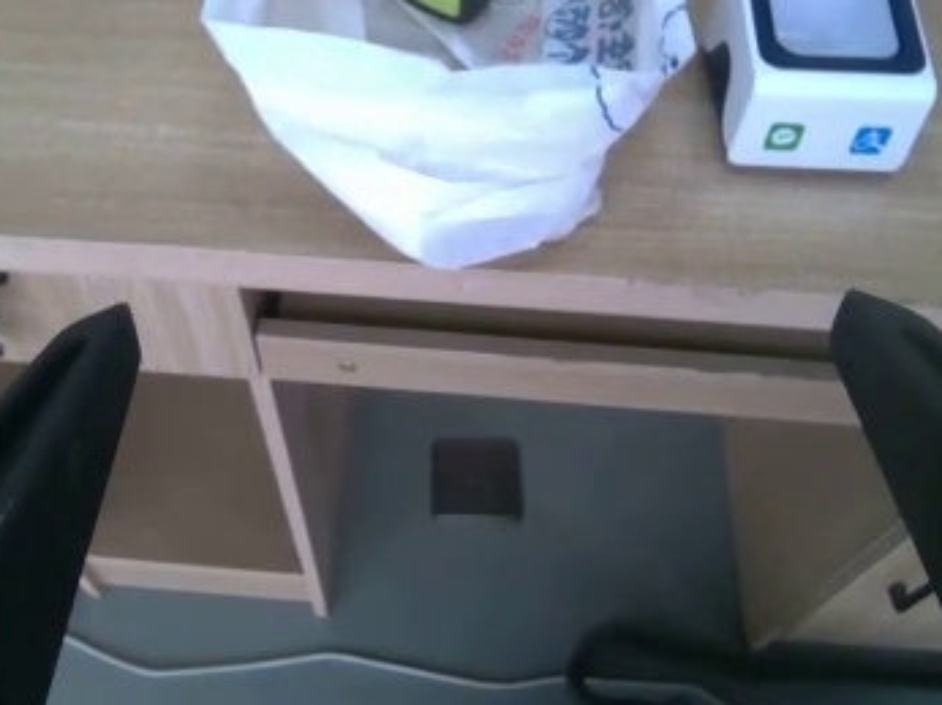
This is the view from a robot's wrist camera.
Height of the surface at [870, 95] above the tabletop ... 53 mm
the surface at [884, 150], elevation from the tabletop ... 21 mm
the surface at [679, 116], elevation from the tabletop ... 0 mm
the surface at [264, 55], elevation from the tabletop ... 85 mm
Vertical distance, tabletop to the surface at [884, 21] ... 63 mm
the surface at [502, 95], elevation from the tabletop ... 75 mm
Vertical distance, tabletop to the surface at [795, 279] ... 0 mm
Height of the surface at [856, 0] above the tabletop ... 65 mm
